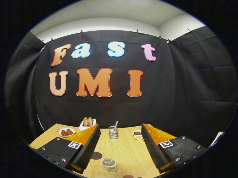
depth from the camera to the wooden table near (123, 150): 40.1 cm.
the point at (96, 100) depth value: 74.0 cm.
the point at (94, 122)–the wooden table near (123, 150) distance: 35.5 cm.
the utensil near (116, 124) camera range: 64.6 cm.
